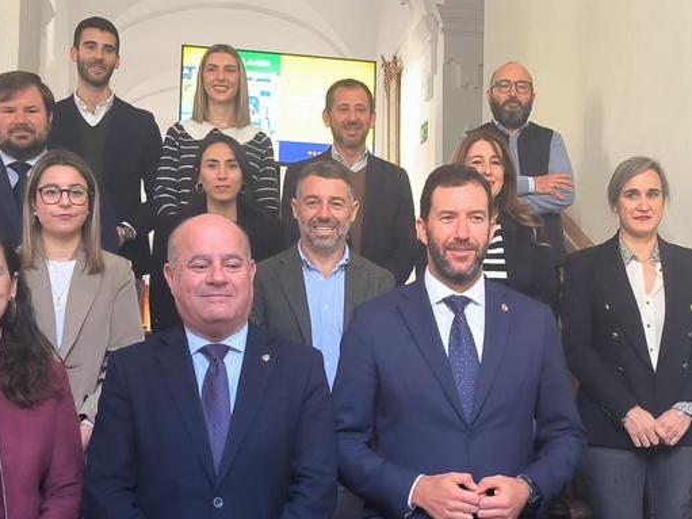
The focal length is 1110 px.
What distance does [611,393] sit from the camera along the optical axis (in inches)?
122

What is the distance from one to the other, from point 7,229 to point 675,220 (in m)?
2.27

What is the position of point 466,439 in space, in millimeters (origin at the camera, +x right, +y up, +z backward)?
(261, -388, -2363)

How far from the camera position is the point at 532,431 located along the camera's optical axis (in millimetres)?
2475

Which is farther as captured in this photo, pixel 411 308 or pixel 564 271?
pixel 564 271

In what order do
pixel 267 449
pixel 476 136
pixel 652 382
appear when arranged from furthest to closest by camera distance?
pixel 476 136
pixel 652 382
pixel 267 449

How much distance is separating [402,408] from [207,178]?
1419 mm

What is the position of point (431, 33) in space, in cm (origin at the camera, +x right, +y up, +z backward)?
(86, 224, -1104)

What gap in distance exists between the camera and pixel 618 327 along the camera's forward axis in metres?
3.18

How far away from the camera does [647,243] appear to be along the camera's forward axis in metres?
3.28

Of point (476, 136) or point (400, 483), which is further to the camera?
point (476, 136)

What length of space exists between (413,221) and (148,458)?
1.89m

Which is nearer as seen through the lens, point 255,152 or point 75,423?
point 75,423

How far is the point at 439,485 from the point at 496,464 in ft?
0.61

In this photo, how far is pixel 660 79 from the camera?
13.8 ft

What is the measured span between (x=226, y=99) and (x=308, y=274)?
0.95 metres

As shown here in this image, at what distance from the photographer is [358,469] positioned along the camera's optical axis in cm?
233

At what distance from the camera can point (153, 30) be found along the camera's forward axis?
15987 mm

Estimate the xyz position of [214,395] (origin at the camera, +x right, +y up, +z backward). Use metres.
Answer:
(-0.27, -0.28, -2.30)

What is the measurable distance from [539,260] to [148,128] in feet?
4.82

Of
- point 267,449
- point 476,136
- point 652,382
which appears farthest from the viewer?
point 476,136

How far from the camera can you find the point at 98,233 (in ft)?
9.60

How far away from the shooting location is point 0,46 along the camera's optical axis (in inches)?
197
